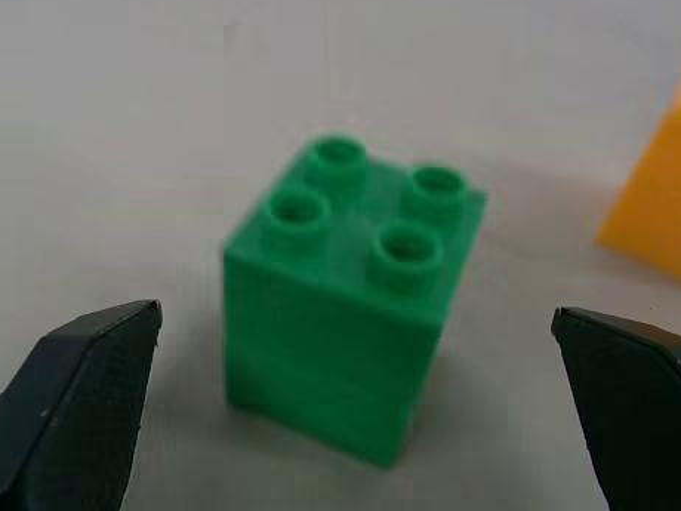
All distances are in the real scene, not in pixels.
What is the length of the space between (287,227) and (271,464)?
0.044 m

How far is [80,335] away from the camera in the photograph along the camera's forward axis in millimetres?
74

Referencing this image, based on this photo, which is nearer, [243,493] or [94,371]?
[94,371]

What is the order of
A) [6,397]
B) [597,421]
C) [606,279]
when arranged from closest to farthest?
[6,397]
[597,421]
[606,279]

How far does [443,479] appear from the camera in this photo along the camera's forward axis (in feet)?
0.334

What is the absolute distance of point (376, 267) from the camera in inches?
3.47

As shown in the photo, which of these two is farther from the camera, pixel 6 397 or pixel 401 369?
pixel 401 369

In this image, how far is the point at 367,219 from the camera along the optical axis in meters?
0.100

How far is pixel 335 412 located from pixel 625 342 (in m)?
0.049

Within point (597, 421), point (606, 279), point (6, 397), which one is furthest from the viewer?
point (606, 279)

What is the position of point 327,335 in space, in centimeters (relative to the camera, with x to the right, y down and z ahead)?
(-0.2, 1.3, 9.4)

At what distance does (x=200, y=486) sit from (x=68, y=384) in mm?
42

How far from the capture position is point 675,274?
0.147 m

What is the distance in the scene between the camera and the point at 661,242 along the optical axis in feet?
0.478

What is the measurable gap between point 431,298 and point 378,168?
0.106 ft

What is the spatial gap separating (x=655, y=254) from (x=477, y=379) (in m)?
0.067

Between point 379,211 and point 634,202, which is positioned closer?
point 379,211

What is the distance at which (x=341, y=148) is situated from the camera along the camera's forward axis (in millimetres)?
108

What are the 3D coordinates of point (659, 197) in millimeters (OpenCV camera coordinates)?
(76, -14, 142)

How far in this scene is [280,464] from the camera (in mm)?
103

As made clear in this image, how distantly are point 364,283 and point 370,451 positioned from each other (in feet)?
0.114

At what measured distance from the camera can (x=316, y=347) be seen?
9.7cm

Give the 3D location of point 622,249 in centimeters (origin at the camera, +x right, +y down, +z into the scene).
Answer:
(7.2, -0.1, 15.2)
